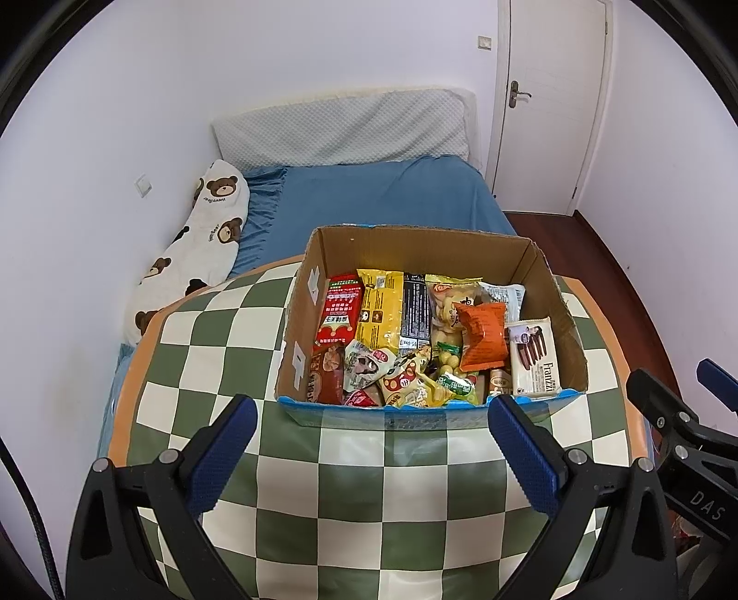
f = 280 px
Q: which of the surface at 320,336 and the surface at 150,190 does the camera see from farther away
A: the surface at 150,190
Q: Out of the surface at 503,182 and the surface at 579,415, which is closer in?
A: the surface at 579,415
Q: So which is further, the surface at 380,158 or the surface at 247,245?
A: the surface at 380,158
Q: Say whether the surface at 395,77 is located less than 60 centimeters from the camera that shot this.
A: no
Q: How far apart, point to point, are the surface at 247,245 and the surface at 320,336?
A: 92.7 centimeters
